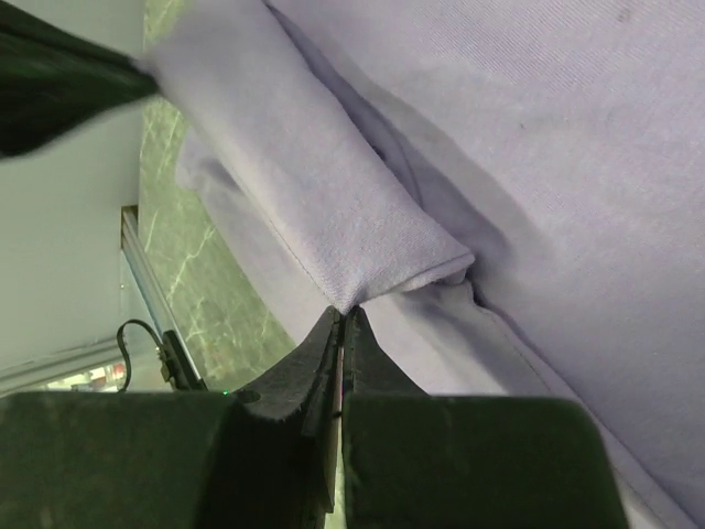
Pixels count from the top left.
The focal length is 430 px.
**In this photo, does the point at <535, 136> lie less than 20 cm from the point the shot was taken from? Write 1 for yes and 0 for no.**
1

**How far is the point at <523, 166> away from the point at <441, 254>? Tell me briefly.**
roughly 3.8 cm

**What's the camera depth reading for the point at <662, 118>? Tell me briefly.**
Somewhere near 10.6 cm.

**Depth to the point at <149, 61>, please. Tell me briefly.**
Around 21.1 cm.

